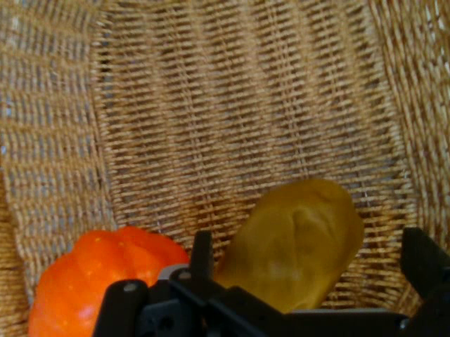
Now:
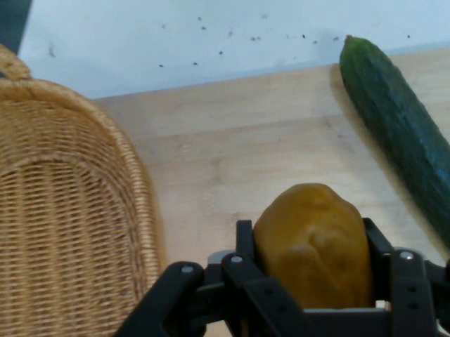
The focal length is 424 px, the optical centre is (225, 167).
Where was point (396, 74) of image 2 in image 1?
out of view
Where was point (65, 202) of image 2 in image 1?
out of view
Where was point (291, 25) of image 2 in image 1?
out of view
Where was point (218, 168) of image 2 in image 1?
out of view
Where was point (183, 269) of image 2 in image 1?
on the gripper
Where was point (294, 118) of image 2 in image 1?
out of view
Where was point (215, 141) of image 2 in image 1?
out of view
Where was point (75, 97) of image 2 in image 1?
out of view
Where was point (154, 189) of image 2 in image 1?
out of view
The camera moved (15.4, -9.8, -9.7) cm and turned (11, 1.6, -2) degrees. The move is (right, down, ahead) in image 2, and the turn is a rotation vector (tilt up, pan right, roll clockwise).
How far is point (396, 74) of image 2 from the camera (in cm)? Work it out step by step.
Match in image 1: out of view, so can't triangulate
Depth by eye ≈ 30.4 cm
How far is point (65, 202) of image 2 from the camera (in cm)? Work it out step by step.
Match in image 1: out of view, so can't triangulate
Depth by eye ≈ 36.9 cm
